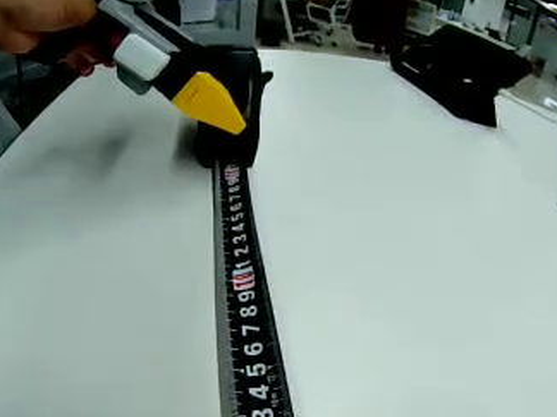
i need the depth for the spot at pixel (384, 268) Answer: 20.3 cm
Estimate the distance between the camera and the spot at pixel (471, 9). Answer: 437.6 cm
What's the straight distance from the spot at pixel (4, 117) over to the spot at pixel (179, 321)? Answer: 36.8 cm
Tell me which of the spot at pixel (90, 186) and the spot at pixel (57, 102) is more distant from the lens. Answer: The spot at pixel (57, 102)
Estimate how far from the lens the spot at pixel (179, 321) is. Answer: 16.3 cm
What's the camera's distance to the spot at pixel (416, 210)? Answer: 25.3 cm
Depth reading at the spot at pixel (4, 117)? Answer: 33.4 cm
